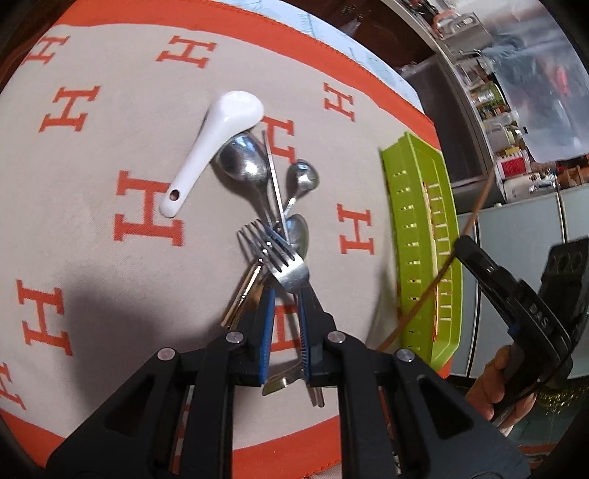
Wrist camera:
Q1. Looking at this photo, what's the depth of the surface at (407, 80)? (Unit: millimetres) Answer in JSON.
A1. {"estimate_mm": 725}

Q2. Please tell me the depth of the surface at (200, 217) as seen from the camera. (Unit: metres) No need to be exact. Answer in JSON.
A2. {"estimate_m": 0.14}

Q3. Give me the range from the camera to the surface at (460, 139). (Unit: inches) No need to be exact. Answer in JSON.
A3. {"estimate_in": 22}

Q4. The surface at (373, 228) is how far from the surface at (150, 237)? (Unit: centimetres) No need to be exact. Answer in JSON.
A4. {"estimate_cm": 20}

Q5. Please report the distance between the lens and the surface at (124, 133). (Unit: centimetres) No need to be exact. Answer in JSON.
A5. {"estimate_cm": 12}

